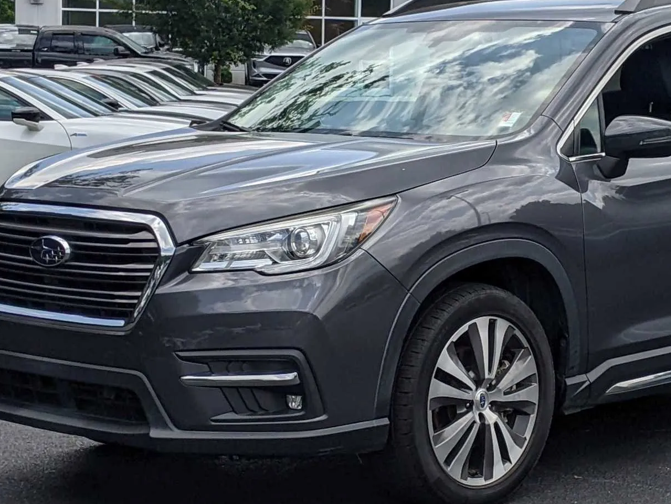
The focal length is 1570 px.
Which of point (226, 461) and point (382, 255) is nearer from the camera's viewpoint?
point (382, 255)

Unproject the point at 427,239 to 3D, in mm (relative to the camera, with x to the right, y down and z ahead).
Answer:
(304, -41, 5186)

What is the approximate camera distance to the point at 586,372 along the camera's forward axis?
5.75 m

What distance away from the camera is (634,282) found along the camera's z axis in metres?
5.79

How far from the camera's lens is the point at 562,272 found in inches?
219

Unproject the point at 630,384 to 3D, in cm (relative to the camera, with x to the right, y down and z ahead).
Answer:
(111, 50, 589)

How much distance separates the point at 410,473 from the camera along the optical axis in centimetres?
525

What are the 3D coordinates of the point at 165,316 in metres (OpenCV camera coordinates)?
(-0.53, 0.20, 5.01)

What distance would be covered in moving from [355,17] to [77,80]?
1439 inches

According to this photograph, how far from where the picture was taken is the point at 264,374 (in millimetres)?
5006

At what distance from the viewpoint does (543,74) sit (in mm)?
5995

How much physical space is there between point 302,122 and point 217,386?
5.32 ft

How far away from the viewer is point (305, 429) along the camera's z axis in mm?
5058

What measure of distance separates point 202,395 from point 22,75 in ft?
35.8

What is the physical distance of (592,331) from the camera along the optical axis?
5.71m

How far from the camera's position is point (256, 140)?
6.01m

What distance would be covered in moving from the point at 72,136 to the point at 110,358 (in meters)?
9.12

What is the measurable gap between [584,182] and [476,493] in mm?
1188

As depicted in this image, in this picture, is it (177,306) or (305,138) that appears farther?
(305,138)

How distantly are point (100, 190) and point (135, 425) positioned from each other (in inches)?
31.0

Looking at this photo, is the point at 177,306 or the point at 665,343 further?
the point at 665,343
